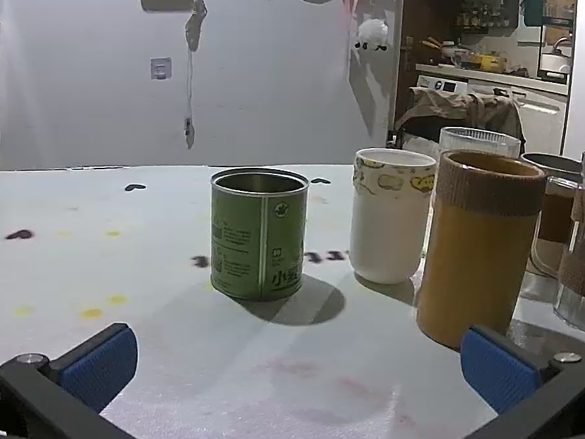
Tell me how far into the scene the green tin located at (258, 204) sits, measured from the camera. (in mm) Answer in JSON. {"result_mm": 334}
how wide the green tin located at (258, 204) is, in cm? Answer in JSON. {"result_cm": 6.7}
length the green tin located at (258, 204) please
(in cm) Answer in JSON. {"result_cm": 10.3}
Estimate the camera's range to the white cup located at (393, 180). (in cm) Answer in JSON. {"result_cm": 35.4}
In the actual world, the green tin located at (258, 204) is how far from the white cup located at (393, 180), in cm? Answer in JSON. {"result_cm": 10.0}
